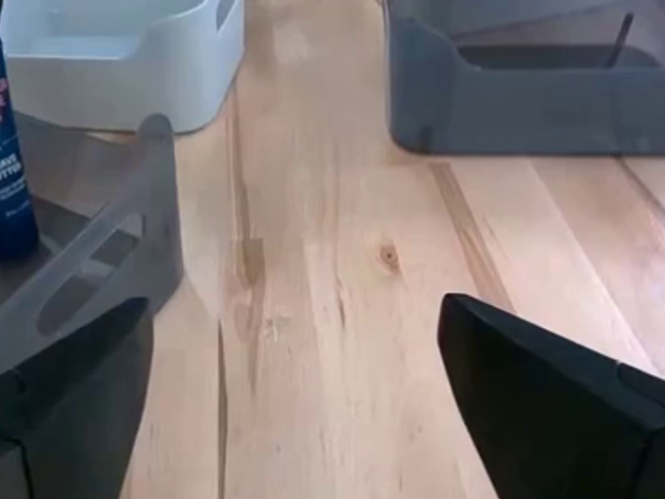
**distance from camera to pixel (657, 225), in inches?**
Maybe 11.9 inches.

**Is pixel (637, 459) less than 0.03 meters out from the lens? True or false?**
False.

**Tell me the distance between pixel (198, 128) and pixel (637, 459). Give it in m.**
My estimate is 0.324 meters.

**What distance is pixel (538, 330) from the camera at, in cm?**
That's 9.7 centimeters.

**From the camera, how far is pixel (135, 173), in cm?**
About 19.8 centimeters.

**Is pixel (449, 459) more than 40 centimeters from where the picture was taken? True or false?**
False.

